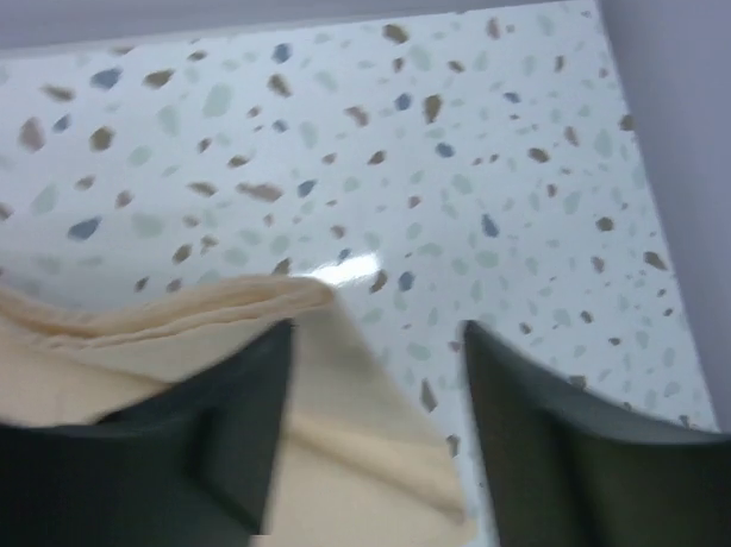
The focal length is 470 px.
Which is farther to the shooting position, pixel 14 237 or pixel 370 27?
pixel 370 27

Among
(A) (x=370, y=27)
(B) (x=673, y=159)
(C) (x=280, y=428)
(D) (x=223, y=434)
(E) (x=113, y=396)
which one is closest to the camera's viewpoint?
(D) (x=223, y=434)

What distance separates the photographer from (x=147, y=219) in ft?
1.04

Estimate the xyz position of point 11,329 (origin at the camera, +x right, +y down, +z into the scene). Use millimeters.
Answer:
(-208, 33, 279)

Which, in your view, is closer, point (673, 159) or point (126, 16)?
point (126, 16)

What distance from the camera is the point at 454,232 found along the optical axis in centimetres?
38.2

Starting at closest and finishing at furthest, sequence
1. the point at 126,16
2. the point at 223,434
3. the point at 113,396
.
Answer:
the point at 223,434, the point at 113,396, the point at 126,16

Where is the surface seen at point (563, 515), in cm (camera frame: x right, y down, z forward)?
(2.9, 3.5, 6.6)

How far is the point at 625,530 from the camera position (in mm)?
55

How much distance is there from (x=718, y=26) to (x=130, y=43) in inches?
18.28

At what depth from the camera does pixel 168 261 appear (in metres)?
0.32

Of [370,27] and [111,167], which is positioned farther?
[370,27]

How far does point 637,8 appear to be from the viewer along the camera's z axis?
44.0 cm

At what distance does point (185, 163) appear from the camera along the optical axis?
1.075 ft

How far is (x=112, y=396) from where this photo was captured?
0.945 feet

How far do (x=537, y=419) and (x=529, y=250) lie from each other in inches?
13.67

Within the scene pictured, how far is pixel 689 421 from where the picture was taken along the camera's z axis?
1.431 ft

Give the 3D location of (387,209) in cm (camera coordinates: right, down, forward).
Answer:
(1.7, -5.0, 36.7)

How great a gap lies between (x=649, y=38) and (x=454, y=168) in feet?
0.81

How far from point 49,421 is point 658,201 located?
540 millimetres

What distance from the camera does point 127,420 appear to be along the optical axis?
72 millimetres

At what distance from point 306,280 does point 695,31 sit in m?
0.40

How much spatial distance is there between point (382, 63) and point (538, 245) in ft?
0.66
